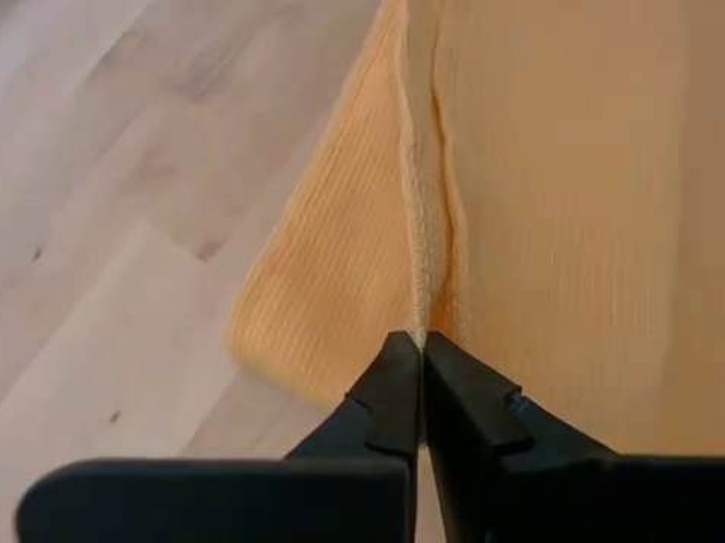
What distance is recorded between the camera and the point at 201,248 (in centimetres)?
25.1

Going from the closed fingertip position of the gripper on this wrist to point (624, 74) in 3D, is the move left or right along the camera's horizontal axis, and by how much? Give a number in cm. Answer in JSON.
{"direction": "right", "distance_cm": 10.2}

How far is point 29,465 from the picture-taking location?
23.2 cm

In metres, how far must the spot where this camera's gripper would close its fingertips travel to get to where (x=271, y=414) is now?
0.131

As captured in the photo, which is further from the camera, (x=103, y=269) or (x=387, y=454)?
(x=103, y=269)

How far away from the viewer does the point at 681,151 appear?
0.670 ft

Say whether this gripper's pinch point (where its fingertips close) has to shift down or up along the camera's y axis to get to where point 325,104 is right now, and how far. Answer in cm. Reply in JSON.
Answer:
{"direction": "up", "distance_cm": 11.0}

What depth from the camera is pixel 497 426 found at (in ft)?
0.210

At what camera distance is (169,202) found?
10.30 inches

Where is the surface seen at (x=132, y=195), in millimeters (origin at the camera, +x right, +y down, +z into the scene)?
(-125, -41, 267)

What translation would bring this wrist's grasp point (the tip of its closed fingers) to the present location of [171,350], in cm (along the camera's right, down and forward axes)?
(-10.4, 1.8, 12.8)

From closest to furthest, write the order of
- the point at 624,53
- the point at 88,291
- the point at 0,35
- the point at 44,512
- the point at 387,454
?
the point at 44,512 → the point at 387,454 → the point at 624,53 → the point at 88,291 → the point at 0,35

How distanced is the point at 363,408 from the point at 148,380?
19.7cm

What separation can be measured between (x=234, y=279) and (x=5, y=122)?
0.189m

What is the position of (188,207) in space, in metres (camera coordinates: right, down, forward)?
(-0.092, -0.034, 0.259)

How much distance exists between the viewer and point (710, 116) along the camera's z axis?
0.676ft

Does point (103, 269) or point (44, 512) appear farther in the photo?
point (103, 269)

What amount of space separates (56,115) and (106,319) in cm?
13.7

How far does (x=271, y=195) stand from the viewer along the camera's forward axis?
0.829ft

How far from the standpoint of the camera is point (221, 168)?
0.263 metres

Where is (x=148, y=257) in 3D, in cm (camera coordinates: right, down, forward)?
(-11.1, -0.7, 25.4)

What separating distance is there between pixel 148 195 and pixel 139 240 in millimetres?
26

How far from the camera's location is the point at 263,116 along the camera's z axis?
0.267 meters

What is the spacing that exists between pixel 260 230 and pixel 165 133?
0.283 feet

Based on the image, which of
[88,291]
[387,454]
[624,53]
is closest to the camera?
[387,454]

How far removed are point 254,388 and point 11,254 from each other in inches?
6.42
